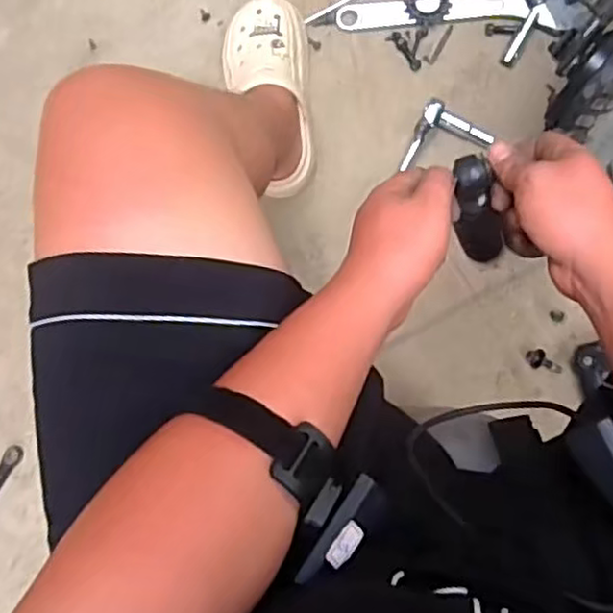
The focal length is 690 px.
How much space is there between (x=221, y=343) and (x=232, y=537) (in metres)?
0.176

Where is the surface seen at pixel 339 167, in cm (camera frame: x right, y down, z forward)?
(4.8, -19.4, 94.1)

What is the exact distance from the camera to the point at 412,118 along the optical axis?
92.5cm

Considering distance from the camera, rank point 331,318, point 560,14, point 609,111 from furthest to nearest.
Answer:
point 560,14
point 609,111
point 331,318

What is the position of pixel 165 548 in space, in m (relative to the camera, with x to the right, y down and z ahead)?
(-0.061, 0.105, 0.331)

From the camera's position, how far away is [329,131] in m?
0.950

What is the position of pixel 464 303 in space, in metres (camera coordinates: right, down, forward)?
(0.209, -0.007, 0.900)

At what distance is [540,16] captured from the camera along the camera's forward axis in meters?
0.874

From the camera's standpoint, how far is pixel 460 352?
0.921 meters

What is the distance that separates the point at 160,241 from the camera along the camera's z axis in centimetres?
42.6

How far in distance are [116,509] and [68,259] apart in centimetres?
16.8

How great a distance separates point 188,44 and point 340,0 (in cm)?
23.1

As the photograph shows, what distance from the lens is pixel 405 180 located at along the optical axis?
481 mm

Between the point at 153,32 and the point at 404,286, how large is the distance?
0.743 meters

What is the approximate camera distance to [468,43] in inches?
35.85

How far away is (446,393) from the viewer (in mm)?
926

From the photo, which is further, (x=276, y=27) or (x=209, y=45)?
(x=209, y=45)

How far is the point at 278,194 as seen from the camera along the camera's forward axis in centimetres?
91.7

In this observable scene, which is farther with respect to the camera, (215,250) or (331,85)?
(331,85)

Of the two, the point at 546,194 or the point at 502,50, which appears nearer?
the point at 546,194

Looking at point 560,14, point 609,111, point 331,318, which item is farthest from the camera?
point 560,14

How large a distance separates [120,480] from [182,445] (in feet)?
0.105

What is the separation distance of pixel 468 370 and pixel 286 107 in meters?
0.416
